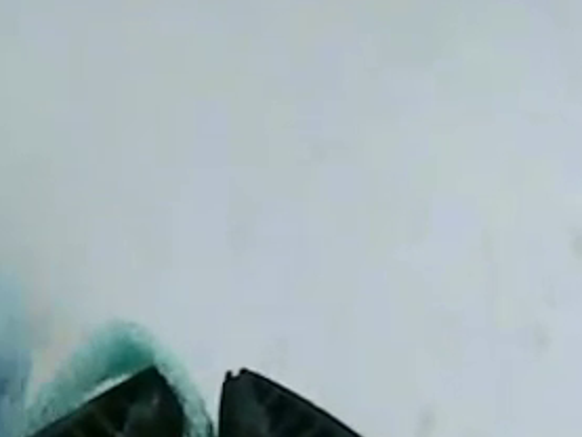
Can you measure the point at (387, 419) to the table located at (496, 59)?
[A] 7 cm
[B] 32 cm
[C] 15 cm
Answer: C
In terms of depth, which comes first from the camera: the point at (570, 389) or the point at (484, 9)?
[A] the point at (570, 389)
[B] the point at (484, 9)
Answer: A
Tell me the distance from the viewpoint to the table located at (496, 59).
[A] 18 cm
[B] 82 cm
[C] 39 cm
[D] 8 cm
Answer: C
